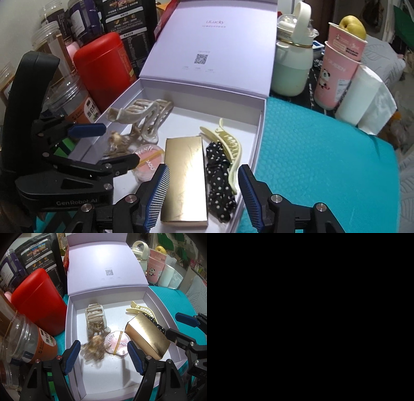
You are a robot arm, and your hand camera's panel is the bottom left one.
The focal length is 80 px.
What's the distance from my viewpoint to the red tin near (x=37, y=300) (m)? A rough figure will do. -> 0.10 metres.
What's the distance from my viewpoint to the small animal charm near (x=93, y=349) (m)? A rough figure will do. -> 0.14 metres.
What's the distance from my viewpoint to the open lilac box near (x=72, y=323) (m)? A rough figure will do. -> 0.16 metres.
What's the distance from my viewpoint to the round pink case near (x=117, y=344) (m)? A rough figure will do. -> 0.15 metres.
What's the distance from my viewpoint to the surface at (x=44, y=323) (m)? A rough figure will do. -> 0.13 metres.
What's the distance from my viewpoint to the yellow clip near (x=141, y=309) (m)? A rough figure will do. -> 0.20 metres.
